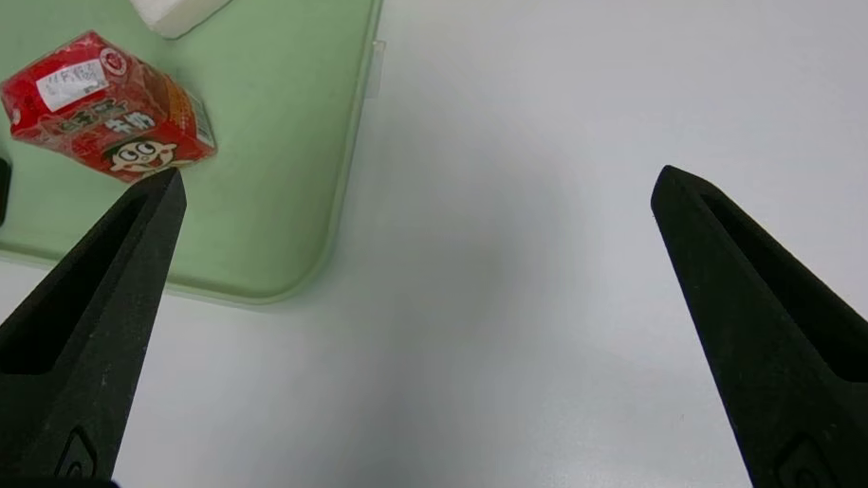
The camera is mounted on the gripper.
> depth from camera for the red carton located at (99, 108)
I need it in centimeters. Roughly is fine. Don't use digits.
Twenty-four centimetres
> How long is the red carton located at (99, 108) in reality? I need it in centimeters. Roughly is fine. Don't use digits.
Nine centimetres
